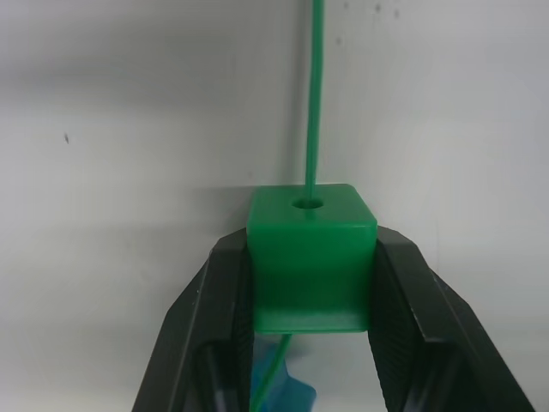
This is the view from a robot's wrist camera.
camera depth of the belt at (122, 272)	not in frame
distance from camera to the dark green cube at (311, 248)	2.9 inches
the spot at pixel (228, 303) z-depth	2.5 inches
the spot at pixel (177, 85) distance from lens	3.3 inches
